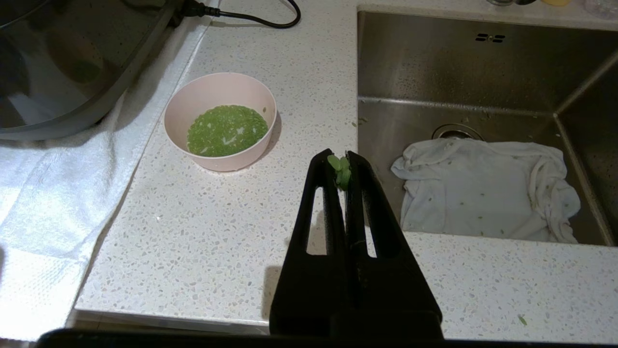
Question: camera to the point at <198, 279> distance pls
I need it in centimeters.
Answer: 28.6 centimeters

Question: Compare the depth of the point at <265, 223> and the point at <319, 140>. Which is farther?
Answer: The point at <319, 140>

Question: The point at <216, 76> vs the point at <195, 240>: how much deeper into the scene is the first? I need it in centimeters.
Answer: 5.0 centimeters

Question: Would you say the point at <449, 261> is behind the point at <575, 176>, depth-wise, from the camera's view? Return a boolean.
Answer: False

